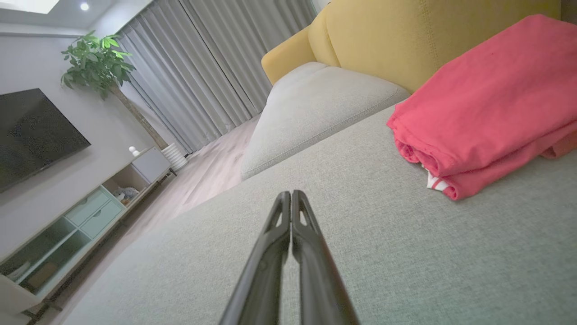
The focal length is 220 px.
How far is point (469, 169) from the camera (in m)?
0.182
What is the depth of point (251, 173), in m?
0.662
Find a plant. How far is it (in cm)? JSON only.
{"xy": [102, 59], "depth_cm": 258.3}
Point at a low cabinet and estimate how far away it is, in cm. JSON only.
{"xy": [81, 212], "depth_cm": 178.6}
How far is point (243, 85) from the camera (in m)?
3.503
